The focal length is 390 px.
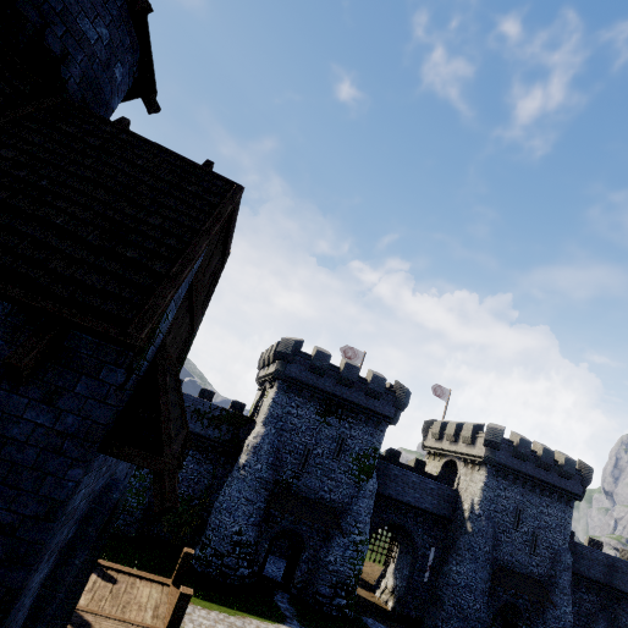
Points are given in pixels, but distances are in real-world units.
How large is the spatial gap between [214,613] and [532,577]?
27416 millimetres

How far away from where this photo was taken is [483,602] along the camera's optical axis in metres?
29.9

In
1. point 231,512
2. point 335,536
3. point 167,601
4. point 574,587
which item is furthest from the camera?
point 574,587

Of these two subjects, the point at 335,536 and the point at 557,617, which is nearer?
the point at 335,536

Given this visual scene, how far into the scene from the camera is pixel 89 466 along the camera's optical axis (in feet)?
13.0

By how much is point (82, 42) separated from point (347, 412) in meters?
28.3

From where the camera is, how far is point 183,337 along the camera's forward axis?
8.54 meters

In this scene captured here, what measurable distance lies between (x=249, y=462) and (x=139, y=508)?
27.1ft

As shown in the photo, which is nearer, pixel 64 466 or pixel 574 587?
pixel 64 466

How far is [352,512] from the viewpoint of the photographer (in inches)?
1155

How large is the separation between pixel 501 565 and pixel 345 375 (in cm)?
2079

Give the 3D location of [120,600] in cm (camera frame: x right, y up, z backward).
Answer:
(-541, -805, -1068)

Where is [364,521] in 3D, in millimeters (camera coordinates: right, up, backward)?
(3885, -15943, -29433)

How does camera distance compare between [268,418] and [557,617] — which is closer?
[268,418]

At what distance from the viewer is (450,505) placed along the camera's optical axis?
3485cm

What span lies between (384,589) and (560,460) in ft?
65.4

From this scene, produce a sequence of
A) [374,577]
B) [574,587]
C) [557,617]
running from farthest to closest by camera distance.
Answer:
[374,577] > [574,587] > [557,617]

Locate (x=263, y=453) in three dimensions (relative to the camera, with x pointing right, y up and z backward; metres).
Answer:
(-3.67, -10.27, -28.09)

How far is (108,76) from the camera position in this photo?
25.0 ft

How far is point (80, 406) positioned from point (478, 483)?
37.1 m

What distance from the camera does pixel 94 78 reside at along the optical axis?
7309mm

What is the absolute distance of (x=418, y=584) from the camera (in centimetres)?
3298

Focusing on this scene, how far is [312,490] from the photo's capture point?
95.4ft
